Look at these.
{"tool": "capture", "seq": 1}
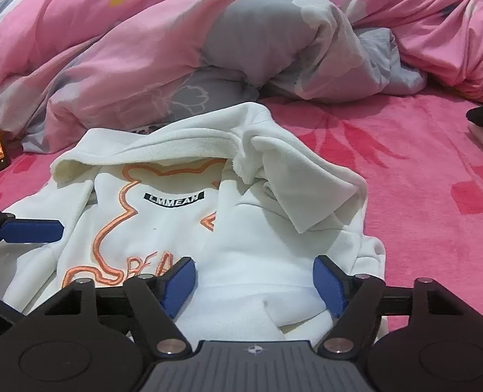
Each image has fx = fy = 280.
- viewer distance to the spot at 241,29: 27 centimeters
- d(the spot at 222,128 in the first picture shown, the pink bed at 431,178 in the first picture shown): 19 centimeters
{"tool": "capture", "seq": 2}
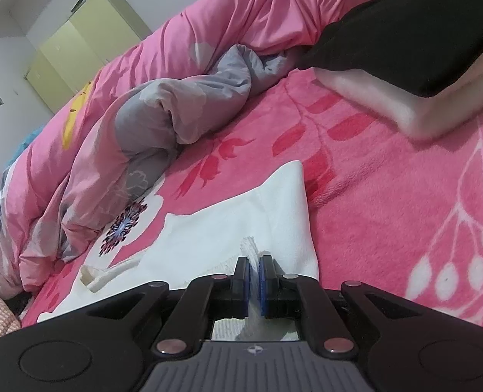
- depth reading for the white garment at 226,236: 20 centimeters
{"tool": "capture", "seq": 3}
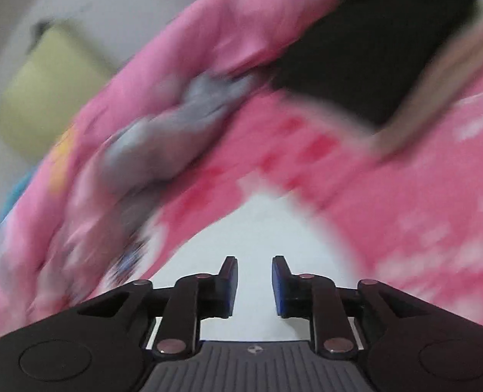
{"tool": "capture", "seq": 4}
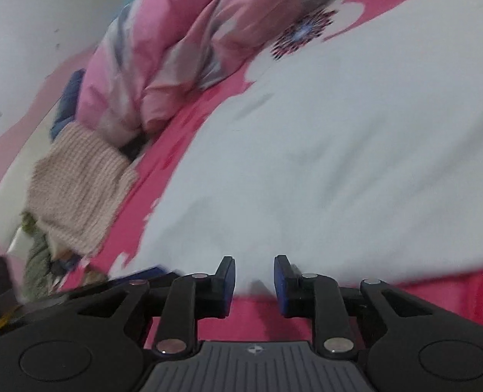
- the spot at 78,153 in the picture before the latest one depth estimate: 54 centimeters
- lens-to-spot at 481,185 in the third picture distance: 13 centimeters
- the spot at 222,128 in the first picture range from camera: 20 centimeters
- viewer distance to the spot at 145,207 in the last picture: 45 centimeters
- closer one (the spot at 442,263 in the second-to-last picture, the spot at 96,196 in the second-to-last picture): the spot at 442,263 in the second-to-last picture
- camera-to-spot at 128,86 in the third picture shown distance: 54 centimeters
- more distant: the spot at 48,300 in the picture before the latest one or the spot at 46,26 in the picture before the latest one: the spot at 46,26 in the picture before the latest one
